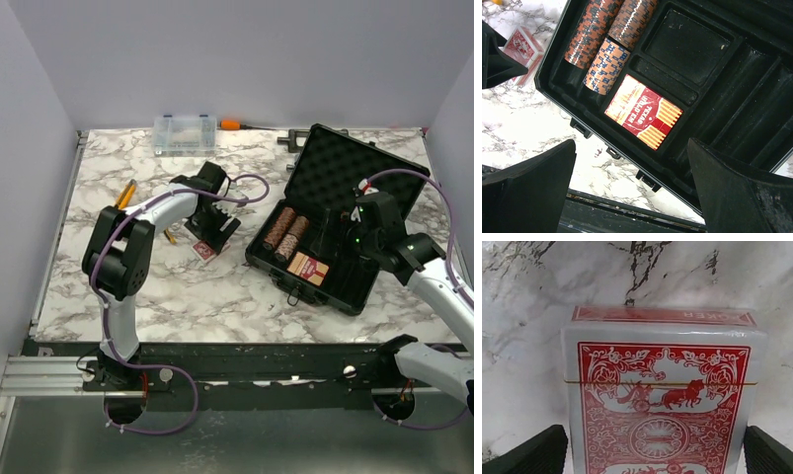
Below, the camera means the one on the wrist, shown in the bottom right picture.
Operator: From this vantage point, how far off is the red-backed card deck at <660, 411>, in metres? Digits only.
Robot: 0.134
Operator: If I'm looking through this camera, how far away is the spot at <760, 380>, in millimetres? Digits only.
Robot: 151
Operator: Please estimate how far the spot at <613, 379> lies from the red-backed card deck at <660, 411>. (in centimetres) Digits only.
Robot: 2.0
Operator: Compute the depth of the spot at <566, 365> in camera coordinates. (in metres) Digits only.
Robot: 0.125
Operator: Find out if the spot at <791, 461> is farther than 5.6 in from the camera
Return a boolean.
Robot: False
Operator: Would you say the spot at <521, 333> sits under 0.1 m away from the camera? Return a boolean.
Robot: False
